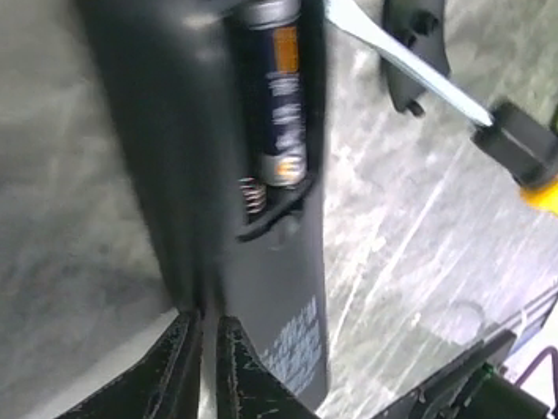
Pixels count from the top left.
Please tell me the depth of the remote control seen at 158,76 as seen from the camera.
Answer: 10 cm
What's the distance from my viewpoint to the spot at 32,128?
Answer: 10 cm
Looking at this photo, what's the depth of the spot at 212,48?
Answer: 10 cm
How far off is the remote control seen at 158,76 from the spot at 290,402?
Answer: 6 cm
